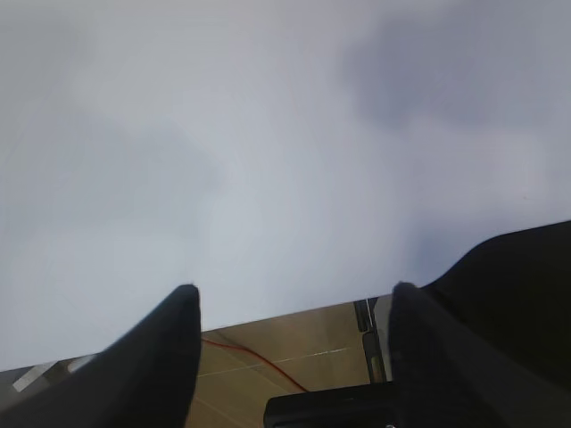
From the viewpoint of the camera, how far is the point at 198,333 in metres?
0.117

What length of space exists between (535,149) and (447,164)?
2.11 inches

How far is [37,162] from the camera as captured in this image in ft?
1.017

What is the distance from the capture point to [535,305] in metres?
0.279

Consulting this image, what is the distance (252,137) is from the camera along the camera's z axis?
294mm

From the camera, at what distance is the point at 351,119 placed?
11.27 inches

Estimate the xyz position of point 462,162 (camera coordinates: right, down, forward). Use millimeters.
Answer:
(113, -23, 282)

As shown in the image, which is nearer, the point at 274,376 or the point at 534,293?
the point at 534,293

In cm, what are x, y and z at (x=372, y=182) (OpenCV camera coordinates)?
(5.7, -1.1, 28.9)

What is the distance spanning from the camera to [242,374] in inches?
48.11

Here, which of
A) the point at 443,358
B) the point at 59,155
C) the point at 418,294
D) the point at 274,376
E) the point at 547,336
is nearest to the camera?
the point at 443,358

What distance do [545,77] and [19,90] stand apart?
0.346 m

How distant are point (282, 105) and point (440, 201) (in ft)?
0.395

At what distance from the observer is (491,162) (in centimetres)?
28.1

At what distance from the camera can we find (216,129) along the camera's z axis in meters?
0.296

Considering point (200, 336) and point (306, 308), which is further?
point (306, 308)

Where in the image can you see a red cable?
[260, 357]

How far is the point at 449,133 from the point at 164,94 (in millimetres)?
189
